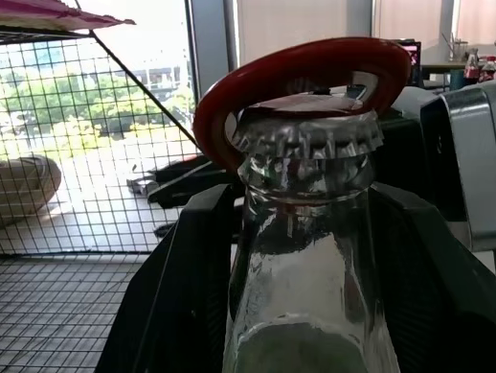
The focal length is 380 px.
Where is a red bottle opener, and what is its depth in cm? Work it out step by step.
Location: (328, 62)
Endpoints: (195, 134), (406, 52)
Size in pixels = sqrt((406 - 195)^2 + (134 - 52)^2) = 226 px
Real size: about 4.6 cm
Depth = focal length * real size / size in pixels = 380 * 4.6 / 226 = 7.7 cm
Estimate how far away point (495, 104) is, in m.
0.102
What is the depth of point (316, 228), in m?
0.080
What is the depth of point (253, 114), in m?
0.078
